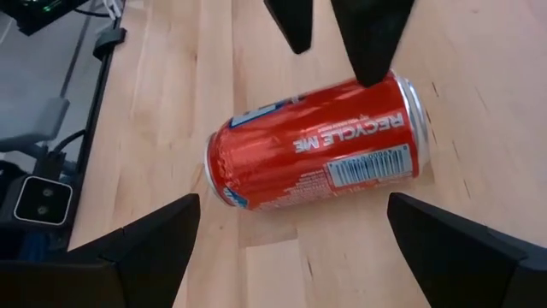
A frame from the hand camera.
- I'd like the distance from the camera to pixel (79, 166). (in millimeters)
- 314 millimeters
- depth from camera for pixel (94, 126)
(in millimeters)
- 343 millimeters
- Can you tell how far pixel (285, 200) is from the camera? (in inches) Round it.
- 7 inches
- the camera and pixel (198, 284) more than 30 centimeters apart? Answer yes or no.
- No
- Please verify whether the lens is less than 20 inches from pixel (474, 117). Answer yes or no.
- Yes
